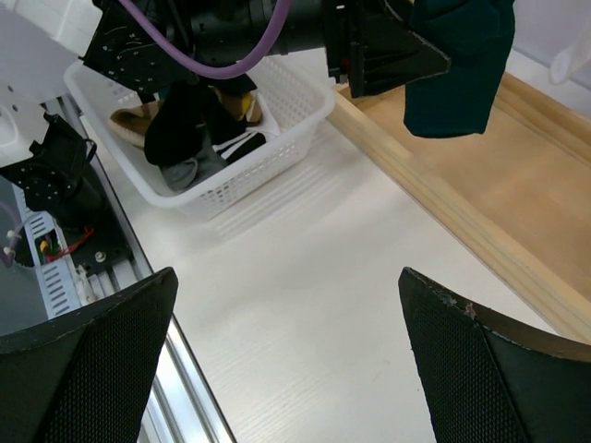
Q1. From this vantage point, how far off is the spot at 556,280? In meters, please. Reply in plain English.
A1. The z-distance from the camera to the spot at 556,280 is 0.358 meters.

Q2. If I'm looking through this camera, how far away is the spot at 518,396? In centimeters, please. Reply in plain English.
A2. The range from the camera to the spot at 518,396 is 7.2 centimeters.

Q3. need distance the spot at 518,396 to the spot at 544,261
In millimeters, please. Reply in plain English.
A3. Going straight from the spot at 518,396 to the spot at 544,261 covers 424 millimeters.

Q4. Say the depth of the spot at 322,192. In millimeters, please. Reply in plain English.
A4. Seen from the camera, the spot at 322,192 lies at a depth of 503 millimeters.

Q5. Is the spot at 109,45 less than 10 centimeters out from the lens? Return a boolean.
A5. False

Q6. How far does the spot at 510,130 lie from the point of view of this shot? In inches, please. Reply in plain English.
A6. The z-distance from the camera to the spot at 510,130 is 20.8 inches.

